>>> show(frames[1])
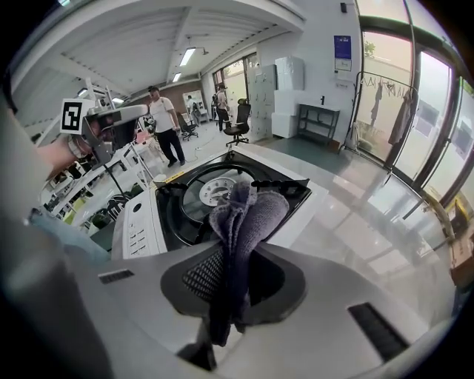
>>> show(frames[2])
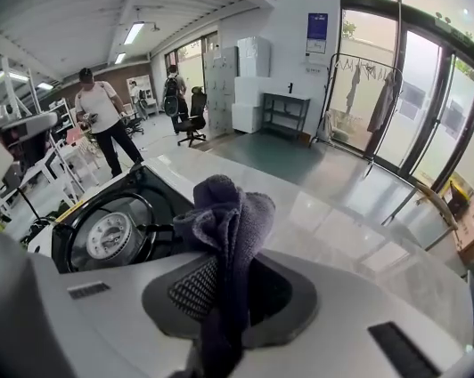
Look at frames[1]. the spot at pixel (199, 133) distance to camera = 4.12 meters
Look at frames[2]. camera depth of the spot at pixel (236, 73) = 1.86 meters
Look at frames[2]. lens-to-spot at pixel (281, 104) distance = 1.98 meters
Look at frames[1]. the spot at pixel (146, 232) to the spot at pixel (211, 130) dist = 4.70 meters
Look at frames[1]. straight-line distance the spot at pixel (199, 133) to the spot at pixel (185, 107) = 2.28 meters
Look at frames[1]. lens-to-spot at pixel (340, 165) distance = 1.34 meters
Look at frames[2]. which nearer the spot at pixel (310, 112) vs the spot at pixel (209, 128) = The spot at pixel (310, 112)
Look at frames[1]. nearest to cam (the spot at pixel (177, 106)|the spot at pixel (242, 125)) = The spot at pixel (242, 125)
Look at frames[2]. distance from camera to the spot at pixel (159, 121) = 4.01 meters
